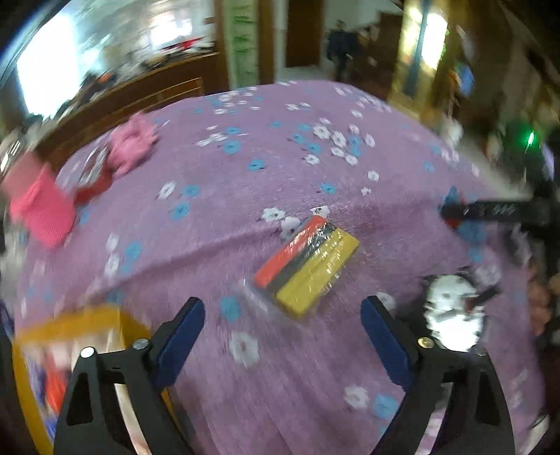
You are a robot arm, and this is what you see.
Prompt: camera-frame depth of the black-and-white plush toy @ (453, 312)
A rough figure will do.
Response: 4 inches

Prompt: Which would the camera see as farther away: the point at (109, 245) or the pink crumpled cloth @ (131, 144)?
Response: the pink crumpled cloth @ (131, 144)

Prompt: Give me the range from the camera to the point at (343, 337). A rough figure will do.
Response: 6 inches

